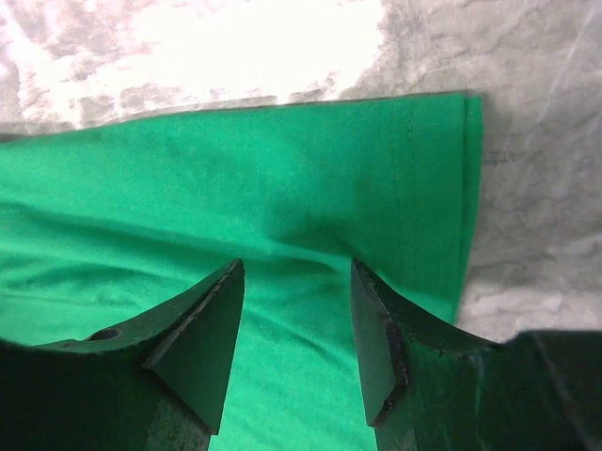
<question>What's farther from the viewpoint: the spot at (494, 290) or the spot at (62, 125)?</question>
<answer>The spot at (62, 125).</answer>
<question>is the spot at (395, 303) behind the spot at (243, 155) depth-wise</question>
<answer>Nope.</answer>
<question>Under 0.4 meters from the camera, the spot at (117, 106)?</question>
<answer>Yep.</answer>
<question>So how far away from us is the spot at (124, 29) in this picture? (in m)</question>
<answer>About 0.145 meters.</answer>
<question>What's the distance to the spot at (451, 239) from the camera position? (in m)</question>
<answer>About 0.139 meters.</answer>
